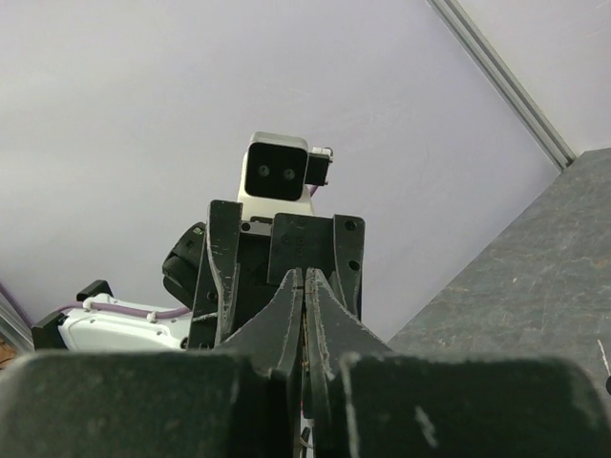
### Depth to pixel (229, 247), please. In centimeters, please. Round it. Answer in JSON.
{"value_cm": 24}

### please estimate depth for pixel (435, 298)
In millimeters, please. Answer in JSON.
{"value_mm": 774}

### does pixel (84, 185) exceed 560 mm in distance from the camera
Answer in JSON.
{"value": true}

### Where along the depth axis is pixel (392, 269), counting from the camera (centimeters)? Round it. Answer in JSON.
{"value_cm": 84}

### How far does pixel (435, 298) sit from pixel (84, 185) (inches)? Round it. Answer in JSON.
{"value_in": 27}

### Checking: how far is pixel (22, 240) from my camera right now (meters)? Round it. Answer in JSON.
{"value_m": 0.75}

